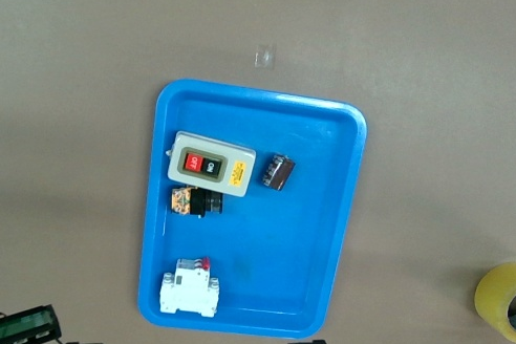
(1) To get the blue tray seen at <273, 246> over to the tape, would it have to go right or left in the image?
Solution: Right
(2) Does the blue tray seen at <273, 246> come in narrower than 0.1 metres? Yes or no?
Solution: No
